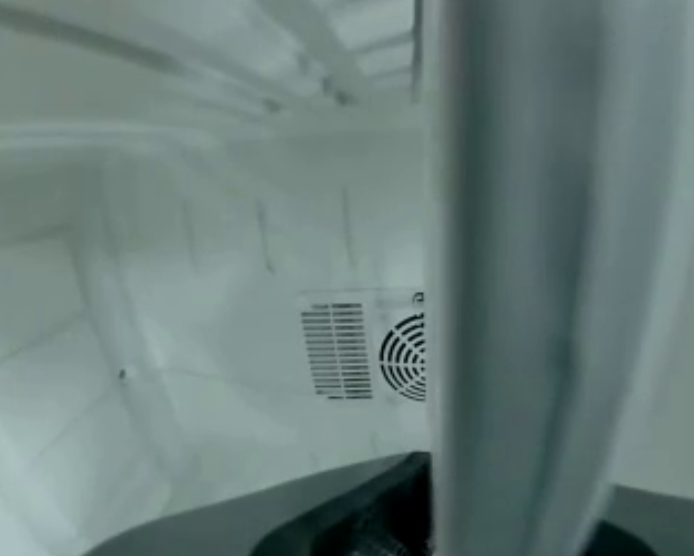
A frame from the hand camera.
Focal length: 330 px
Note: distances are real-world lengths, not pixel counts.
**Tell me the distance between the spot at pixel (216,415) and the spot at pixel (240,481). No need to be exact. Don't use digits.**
Nine centimetres.

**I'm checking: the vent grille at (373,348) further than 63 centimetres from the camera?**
No.

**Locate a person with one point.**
Can't see any person.

